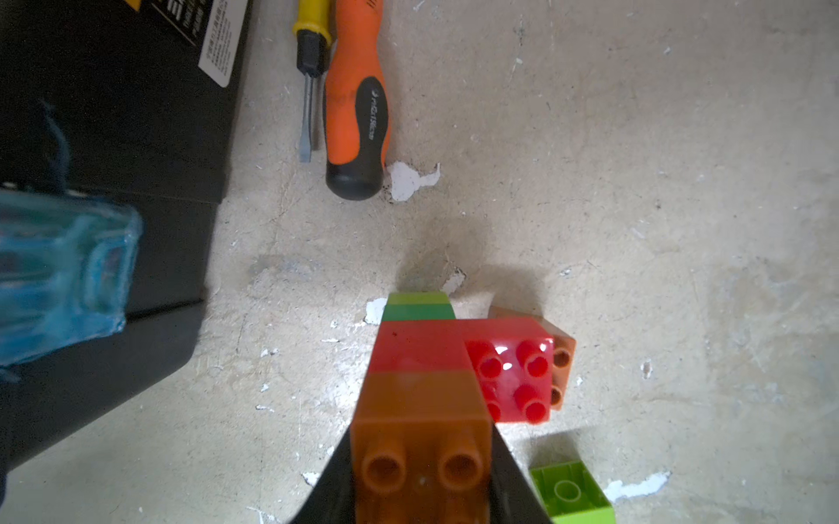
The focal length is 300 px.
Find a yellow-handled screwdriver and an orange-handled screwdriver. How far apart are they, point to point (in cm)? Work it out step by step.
Yellow-handled screwdriver: at (310, 28), depth ~ 14.8 cm
Orange-handled screwdriver: at (354, 101), depth ~ 13.4 cm
Offset across the image ~ 4.8 cm
Depth offset = 14.8 - 13.4 = 1.4 cm
Straight-line distance = sqrt(offset across the image**2 + depth offset**2) = sqrt(4.8**2 + 1.4**2) = 5.0 cm
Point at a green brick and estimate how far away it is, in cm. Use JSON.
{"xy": [575, 503], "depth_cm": 14.9}
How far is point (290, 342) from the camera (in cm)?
17.7
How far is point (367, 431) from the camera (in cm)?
6.6
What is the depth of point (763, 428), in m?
0.168
